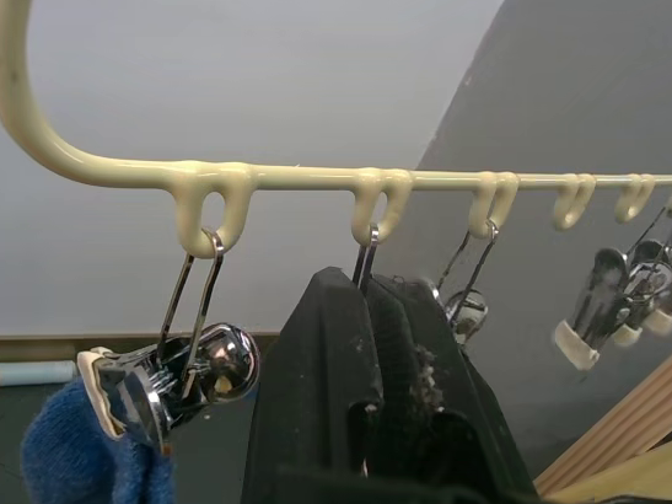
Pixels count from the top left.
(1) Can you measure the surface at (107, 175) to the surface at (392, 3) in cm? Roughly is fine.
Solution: 78
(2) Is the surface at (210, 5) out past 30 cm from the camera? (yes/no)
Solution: Yes
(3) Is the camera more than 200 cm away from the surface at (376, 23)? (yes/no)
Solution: No
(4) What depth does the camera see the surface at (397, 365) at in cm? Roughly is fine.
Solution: 7
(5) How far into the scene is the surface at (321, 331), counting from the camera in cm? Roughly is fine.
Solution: 7
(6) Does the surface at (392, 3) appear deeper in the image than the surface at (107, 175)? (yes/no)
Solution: Yes
